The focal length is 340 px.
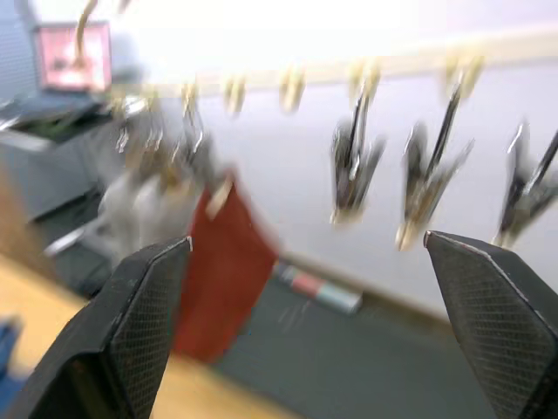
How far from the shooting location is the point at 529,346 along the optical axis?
62 millimetres

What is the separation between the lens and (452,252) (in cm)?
9.0

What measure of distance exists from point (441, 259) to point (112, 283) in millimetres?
85

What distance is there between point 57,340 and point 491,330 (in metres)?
0.086

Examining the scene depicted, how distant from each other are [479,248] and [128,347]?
0.264ft

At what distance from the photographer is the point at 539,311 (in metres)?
0.061

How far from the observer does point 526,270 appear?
0.072m

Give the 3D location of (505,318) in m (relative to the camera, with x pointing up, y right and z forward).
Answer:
(-0.022, 0.046, 0.069)

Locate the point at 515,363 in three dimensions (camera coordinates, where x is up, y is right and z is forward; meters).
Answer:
(-0.030, 0.046, 0.066)

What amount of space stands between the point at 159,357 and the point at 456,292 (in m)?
0.075

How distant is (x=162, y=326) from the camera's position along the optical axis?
7.9cm

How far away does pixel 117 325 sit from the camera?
0.201ft

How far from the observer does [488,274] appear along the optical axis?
0.075m

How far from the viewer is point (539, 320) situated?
2.37 inches

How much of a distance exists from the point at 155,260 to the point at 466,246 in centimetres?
7.6

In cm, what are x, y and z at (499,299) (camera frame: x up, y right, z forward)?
(-1.9, 4.6, 7.0)

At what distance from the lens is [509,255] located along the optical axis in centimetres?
7.7
